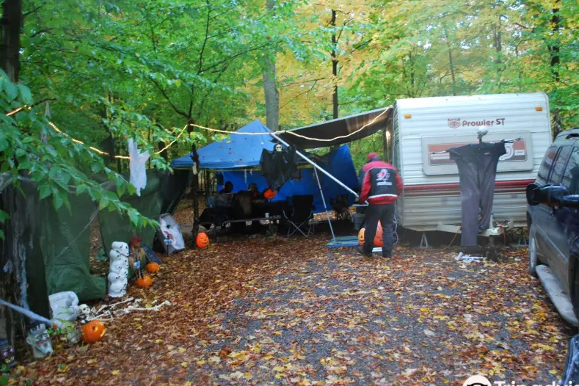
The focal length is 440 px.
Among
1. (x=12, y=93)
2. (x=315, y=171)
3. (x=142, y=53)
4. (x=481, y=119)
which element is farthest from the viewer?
(x=315, y=171)

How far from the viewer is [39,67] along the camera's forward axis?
626cm

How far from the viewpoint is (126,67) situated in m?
6.52

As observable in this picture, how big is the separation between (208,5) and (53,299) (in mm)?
5905

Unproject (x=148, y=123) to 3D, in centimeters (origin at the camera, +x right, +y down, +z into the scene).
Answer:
(-178, -88, 564)

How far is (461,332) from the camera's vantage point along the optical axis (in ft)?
14.5

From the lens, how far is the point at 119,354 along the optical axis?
4.71 m

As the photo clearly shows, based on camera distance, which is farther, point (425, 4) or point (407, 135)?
point (425, 4)

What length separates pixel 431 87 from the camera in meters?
16.1

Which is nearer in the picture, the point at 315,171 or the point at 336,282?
the point at 336,282

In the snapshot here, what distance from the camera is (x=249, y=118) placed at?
18840mm

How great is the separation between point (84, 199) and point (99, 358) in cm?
260

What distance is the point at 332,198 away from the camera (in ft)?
41.9

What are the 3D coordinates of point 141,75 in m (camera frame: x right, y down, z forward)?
(-2.27, -1.80, 6.88)

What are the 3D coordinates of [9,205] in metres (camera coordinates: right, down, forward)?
(-2.81, 0.13, 4.49)

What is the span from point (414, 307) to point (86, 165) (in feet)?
13.7

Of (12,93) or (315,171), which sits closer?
(12,93)

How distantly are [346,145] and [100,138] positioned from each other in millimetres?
7756

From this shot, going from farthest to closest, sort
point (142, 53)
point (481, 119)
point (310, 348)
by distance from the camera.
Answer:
point (481, 119) → point (142, 53) → point (310, 348)

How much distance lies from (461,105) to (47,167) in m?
7.27

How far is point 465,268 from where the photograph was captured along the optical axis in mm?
6839

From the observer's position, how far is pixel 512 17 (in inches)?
450

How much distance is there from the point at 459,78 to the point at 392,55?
535cm
